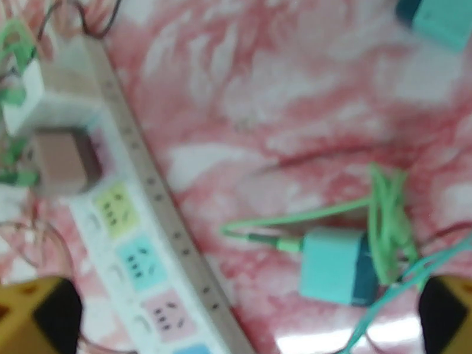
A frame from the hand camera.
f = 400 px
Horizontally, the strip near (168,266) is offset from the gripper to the left.
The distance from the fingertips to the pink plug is 209 mm.
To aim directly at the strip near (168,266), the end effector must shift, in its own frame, down.
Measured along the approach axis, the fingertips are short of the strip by 112 mm.
